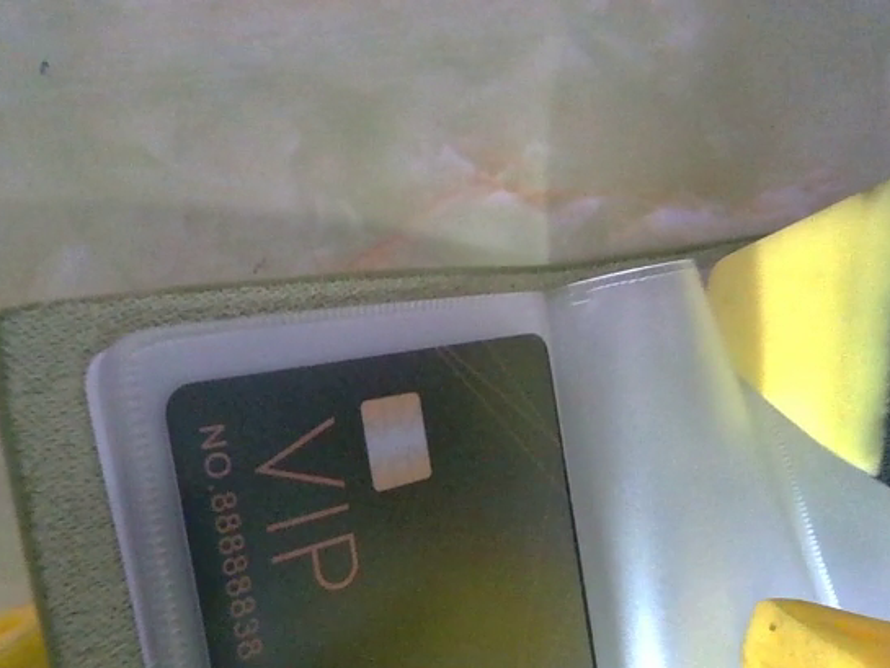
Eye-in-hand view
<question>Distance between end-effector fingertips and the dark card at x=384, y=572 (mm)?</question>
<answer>about 14 millimetres</answer>
